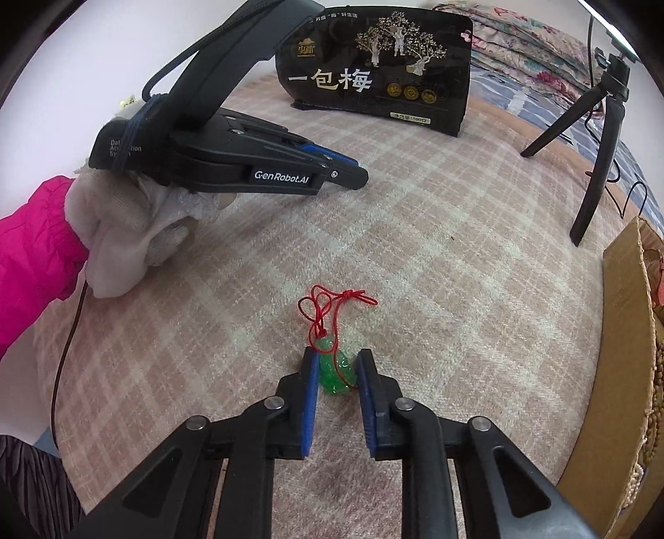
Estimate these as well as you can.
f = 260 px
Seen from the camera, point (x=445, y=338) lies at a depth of 12.4cm.
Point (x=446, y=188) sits 17.9cm from the camera.
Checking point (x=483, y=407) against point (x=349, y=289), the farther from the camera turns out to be point (x=349, y=289).
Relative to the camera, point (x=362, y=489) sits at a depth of 9.2cm.
